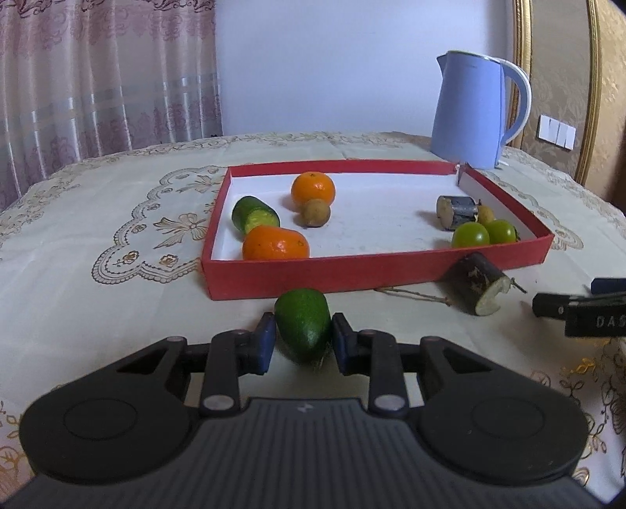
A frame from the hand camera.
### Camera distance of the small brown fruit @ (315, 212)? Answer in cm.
I'd say 25.6 cm.

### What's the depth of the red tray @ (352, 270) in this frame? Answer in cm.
18.7 cm, roughly.

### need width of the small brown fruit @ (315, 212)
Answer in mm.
It's about 26 mm across.

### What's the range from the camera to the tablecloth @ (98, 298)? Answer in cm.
Depth: 18.5 cm.

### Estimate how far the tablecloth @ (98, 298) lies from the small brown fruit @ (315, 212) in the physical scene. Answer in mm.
I get 199 mm.

